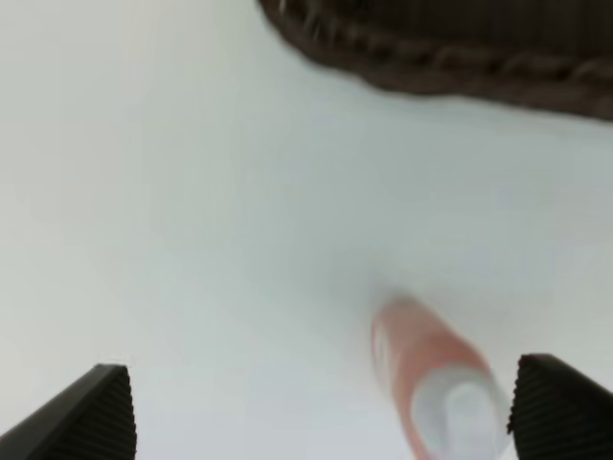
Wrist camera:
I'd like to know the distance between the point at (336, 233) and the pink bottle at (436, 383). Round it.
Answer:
Around 12 cm.
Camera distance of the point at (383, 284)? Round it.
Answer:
Around 28 cm.
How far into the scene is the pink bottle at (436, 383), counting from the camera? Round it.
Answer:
Around 18 cm.
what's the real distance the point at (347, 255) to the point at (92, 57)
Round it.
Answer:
Around 16 cm.
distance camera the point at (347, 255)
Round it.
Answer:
Around 28 cm.
